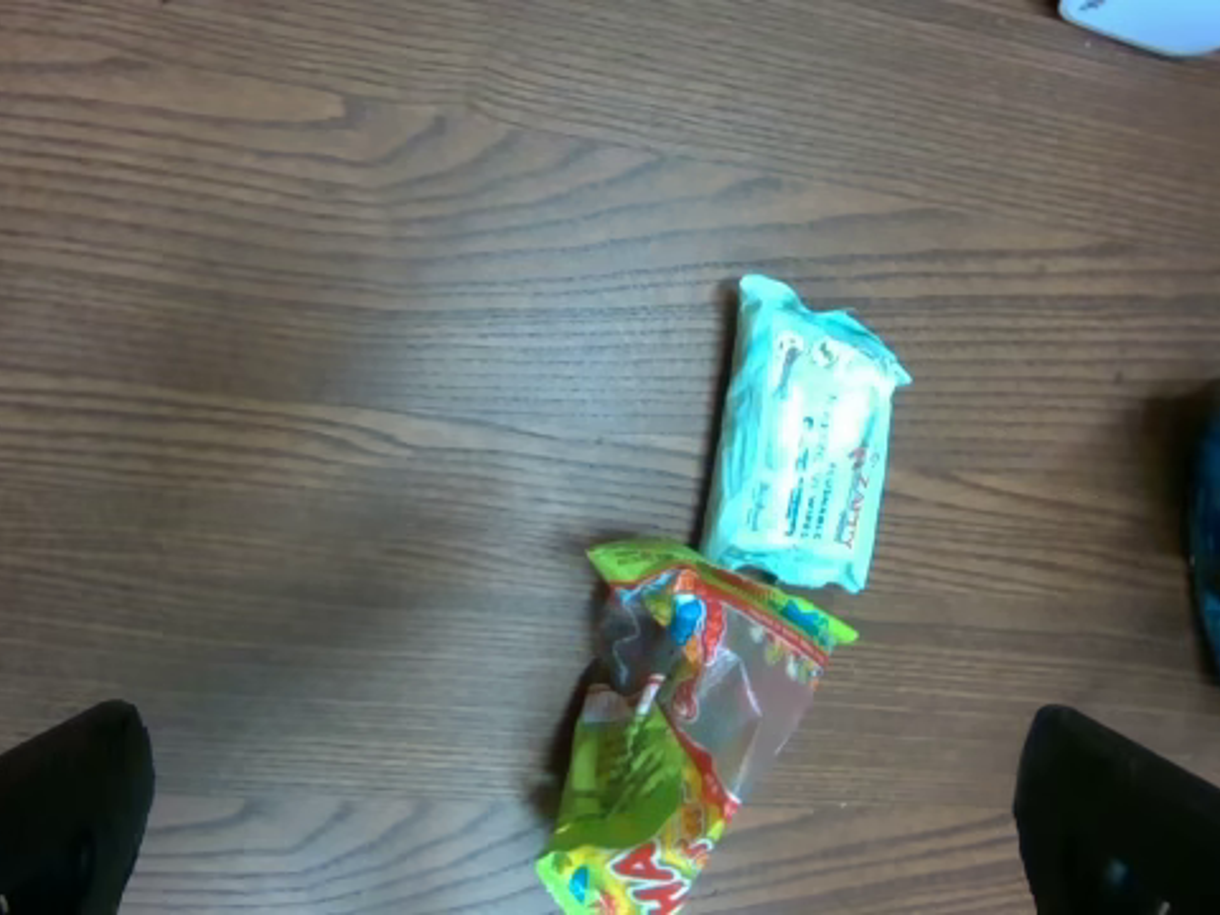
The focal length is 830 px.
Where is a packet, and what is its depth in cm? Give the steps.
Pixel: (799, 484)
Endpoints: (788, 582), (827, 312)
Size in pixels = √((827 − 788)² + (582 − 312)²) = 273 px
True size ≈ 11.3 cm
Distance = focal length × true size ÷ size in pixels = 830 × 11.3 ÷ 273 = 34.4 cm
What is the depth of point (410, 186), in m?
0.332
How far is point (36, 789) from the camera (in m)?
0.078
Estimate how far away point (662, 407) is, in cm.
35.8
